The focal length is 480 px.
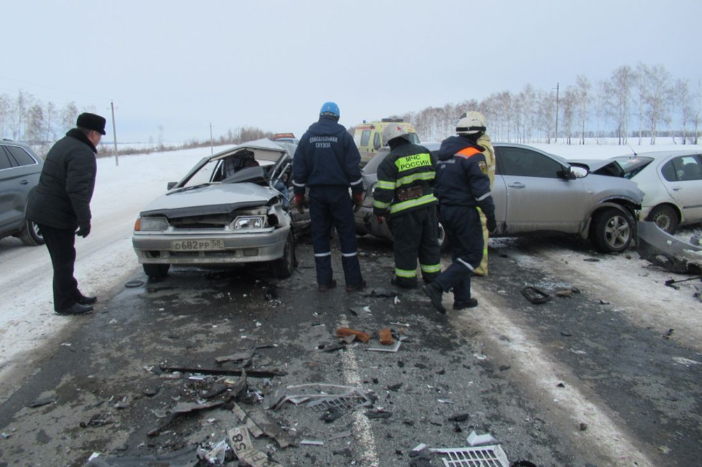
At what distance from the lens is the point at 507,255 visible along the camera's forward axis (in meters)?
7.41

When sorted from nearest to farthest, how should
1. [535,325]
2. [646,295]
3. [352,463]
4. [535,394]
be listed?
[352,463]
[535,394]
[535,325]
[646,295]

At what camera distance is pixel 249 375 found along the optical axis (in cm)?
353

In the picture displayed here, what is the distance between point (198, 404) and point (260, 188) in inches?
140

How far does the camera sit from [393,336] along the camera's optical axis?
428 cm

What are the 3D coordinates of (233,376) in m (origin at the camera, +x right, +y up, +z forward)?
(-0.87, -1.05, 3.54)

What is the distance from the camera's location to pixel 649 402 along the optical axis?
10.5ft

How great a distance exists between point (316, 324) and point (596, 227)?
16.3 feet

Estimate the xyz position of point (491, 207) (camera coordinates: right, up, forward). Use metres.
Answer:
(1.38, 0.26, 4.72)

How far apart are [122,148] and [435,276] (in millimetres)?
77079

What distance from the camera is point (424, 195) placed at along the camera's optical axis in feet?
17.2

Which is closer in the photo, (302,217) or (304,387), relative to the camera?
(304,387)

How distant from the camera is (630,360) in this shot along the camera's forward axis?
151 inches

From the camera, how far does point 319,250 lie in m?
5.49

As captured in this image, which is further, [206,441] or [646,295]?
[646,295]

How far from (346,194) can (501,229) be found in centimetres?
279

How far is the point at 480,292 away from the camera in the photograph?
5.62 meters

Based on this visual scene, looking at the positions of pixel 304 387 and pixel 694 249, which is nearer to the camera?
pixel 304 387

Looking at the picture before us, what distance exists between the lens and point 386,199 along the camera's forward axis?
207 inches

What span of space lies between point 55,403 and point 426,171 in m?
3.88

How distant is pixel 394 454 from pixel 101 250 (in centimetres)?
667

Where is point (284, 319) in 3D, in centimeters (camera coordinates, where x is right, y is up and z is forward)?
(-64, -84, 469)

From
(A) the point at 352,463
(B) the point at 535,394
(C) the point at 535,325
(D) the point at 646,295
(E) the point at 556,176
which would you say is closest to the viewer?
(A) the point at 352,463
